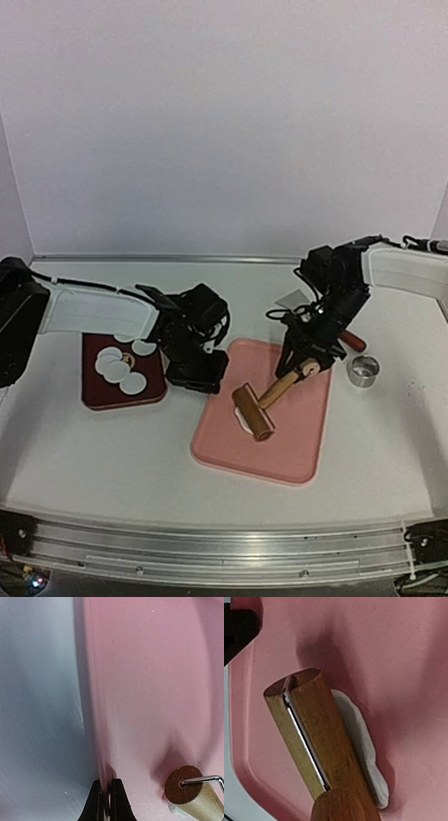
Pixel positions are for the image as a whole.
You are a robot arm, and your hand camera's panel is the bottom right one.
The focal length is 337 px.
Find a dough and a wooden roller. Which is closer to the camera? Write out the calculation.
Dough: pixel (365, 759), depth ≈ 16.5 cm
Wooden roller: pixel (316, 730), depth ≈ 14.5 cm
Depths: 14.5 < 16.5
Answer: wooden roller
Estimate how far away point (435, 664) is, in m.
0.129
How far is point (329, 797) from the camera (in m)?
0.142
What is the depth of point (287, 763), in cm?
23.4
